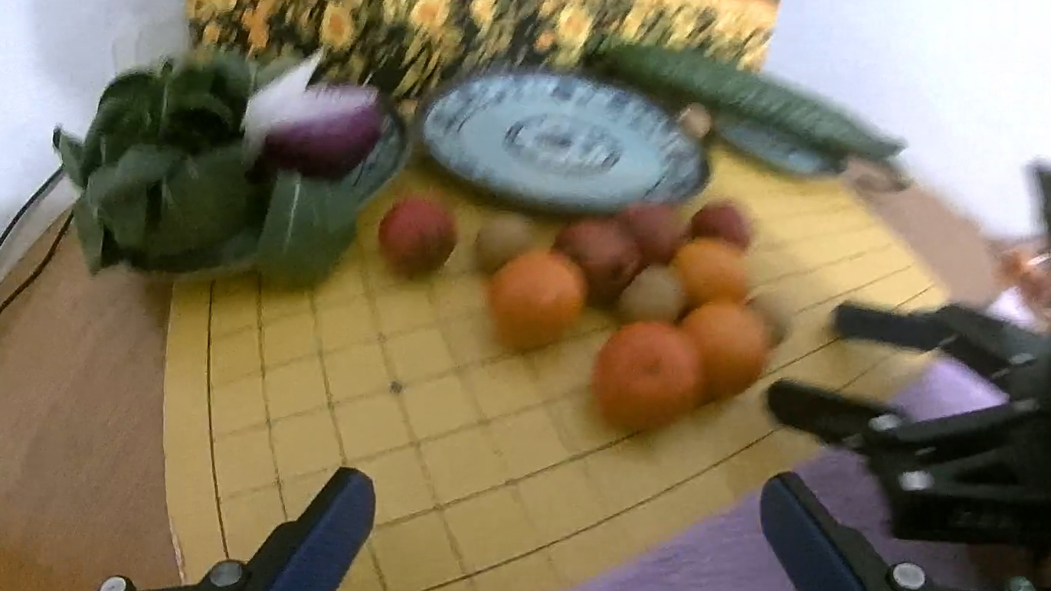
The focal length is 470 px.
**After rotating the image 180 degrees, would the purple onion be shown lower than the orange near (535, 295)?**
yes

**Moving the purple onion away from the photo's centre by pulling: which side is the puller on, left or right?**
left

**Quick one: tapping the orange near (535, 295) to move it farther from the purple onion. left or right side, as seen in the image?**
left

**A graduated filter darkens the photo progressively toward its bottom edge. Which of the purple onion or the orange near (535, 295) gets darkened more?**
the orange

